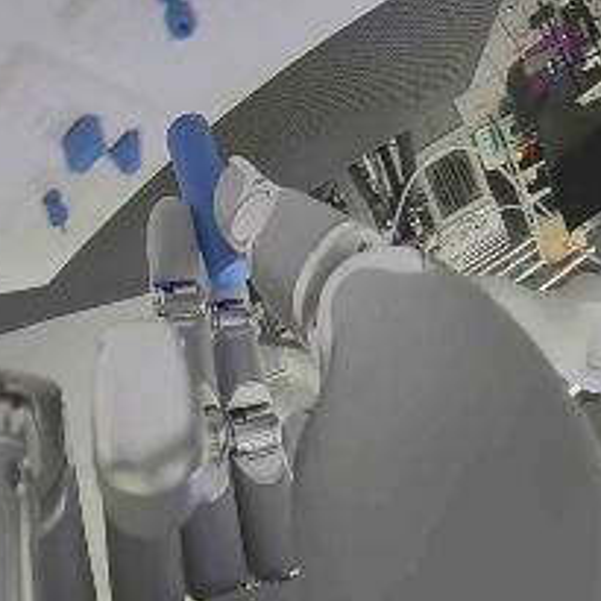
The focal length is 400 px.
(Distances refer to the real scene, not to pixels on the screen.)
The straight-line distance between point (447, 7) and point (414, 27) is 0.033 metres.
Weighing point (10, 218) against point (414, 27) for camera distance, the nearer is point (10, 218).
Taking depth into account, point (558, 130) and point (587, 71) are 0.422 metres apart.
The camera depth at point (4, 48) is 0.128 metres.
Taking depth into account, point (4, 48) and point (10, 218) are 0.133 metres apart.
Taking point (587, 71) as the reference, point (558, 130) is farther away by 0.377 metres.
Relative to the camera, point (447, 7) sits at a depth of 0.304 metres.
